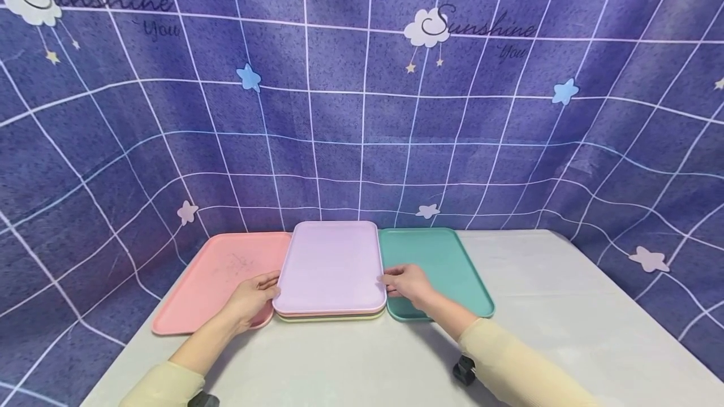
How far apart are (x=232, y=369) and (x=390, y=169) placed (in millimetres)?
507

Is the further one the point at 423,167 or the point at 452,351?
the point at 423,167

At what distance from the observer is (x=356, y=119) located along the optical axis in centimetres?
54.3

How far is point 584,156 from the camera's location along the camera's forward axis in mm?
650

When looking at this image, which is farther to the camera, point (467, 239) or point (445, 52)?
point (467, 239)

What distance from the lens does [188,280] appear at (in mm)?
610

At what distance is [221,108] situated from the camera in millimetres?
541

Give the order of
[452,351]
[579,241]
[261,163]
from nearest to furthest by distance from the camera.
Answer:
[452,351]
[261,163]
[579,241]

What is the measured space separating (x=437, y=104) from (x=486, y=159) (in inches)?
7.81

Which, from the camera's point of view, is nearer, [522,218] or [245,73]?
[245,73]

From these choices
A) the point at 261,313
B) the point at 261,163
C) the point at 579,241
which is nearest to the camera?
the point at 261,313

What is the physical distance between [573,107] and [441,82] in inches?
11.99

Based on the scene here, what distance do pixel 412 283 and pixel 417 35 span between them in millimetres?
473

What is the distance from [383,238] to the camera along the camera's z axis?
0.729 meters

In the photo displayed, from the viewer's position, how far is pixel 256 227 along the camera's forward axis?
2.494 feet

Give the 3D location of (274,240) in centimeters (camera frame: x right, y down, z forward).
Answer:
(-26.1, 11.3, 74.3)

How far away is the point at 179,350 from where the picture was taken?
36.4cm

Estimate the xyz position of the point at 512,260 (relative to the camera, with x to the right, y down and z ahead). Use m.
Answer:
(0.355, 0.156, 0.666)

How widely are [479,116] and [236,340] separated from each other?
2.248 feet

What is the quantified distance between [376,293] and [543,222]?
0.571 metres

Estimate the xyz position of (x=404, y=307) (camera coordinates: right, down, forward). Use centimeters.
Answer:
(7.1, 23.3, 54.4)

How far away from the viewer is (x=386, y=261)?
25.52 inches

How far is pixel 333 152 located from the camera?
0.586m
